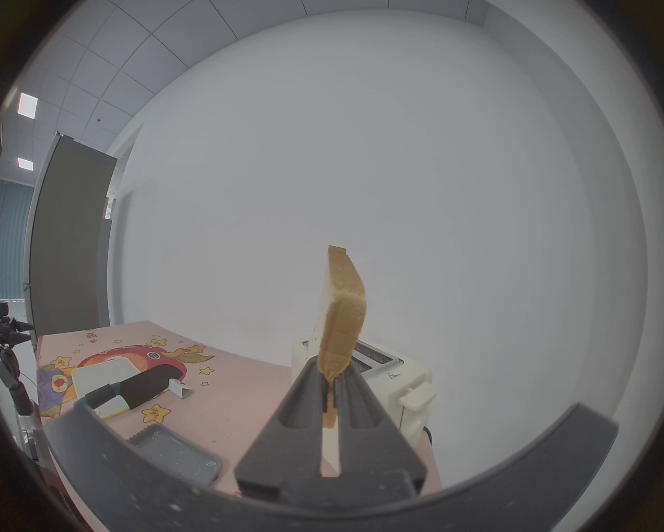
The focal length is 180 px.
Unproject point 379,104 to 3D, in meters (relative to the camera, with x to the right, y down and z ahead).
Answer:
(0.154, -0.518, 0.449)

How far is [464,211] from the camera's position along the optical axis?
0.401m

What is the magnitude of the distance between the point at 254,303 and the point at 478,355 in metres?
0.651

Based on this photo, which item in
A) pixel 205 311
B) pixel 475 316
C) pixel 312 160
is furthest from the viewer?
pixel 205 311

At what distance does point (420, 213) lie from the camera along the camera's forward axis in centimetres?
42.7

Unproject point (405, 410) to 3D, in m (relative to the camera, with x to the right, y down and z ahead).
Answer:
(0.084, 0.164, 0.160)

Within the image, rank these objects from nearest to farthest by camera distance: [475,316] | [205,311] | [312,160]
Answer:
[475,316] → [312,160] → [205,311]

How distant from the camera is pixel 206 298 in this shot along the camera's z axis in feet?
1.801

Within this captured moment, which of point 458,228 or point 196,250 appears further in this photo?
point 196,250

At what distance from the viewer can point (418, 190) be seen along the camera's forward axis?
430 millimetres

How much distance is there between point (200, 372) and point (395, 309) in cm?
54.7

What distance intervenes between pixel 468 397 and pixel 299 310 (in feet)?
1.827

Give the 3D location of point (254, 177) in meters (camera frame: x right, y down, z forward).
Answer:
(-0.255, -0.289, 0.527)

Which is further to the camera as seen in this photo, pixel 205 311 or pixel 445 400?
pixel 205 311

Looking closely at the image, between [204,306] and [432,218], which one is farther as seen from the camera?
[204,306]

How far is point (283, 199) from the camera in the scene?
50.6cm

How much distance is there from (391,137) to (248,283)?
60.9 cm

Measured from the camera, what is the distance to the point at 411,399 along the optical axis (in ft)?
0.490

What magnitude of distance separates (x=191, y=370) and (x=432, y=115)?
104.2cm

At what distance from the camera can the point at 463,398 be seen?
1.197ft

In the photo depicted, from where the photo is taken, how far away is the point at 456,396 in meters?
0.371

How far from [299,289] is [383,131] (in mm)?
523

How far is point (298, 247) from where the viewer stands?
48.9 centimetres
